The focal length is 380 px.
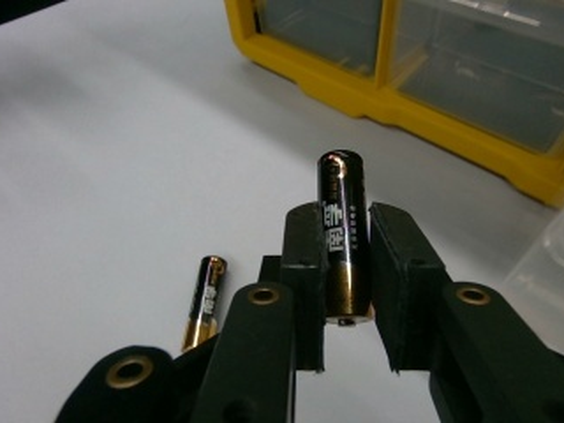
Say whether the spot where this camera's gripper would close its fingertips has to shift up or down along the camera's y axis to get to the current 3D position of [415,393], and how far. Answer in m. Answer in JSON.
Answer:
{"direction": "down", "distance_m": 0.071}

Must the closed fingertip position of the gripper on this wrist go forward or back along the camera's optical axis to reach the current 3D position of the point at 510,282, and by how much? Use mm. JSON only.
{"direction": "forward", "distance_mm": 73}

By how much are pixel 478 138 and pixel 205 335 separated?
7.23 inches

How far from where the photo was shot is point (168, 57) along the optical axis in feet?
1.135

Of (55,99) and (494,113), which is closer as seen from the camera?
(494,113)

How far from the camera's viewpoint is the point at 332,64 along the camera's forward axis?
0.885 ft

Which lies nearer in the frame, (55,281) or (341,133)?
(55,281)

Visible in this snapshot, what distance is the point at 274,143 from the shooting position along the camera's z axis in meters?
0.265

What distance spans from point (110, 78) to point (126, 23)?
0.093m

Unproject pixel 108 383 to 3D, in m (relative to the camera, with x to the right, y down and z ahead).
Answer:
(-0.025, 0.025, 0.057)

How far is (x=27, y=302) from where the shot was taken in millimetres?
213

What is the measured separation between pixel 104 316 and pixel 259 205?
0.334ft

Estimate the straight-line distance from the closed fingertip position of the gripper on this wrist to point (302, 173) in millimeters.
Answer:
138

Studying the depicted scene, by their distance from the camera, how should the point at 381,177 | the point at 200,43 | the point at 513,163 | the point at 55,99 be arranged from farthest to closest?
1. the point at 200,43
2. the point at 55,99
3. the point at 381,177
4. the point at 513,163

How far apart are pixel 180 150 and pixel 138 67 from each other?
12.0 cm

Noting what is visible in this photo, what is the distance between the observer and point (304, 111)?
281mm

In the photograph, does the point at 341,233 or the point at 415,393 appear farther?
the point at 415,393

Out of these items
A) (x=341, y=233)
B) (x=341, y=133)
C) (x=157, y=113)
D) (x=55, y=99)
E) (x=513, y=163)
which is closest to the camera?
(x=341, y=233)

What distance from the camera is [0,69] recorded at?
14.13 inches

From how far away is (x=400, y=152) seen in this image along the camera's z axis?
0.247 metres

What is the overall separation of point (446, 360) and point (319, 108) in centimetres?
23.6

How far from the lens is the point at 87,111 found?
30.9 centimetres

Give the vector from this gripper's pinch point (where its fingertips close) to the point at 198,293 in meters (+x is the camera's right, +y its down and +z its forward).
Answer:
(-0.058, 0.031, 0.078)

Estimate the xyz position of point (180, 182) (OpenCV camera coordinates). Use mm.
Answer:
(-65, -19, 253)

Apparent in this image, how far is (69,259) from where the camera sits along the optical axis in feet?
0.743

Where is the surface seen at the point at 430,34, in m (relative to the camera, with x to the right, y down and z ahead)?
(0.082, -0.098, 0.204)
